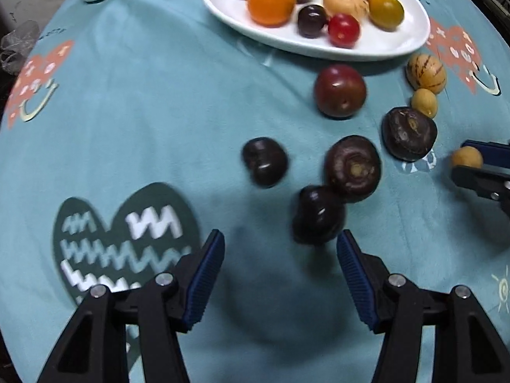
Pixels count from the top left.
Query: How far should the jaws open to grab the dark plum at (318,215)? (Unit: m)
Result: Around 0.029 metres across.
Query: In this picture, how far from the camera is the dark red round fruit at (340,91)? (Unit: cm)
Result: Looks like 15.1 centimetres.
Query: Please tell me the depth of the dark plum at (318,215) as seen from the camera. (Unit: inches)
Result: Maybe 5.0 inches.
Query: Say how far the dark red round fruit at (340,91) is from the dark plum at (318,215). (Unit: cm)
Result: The distance is about 8.4 centimetres.
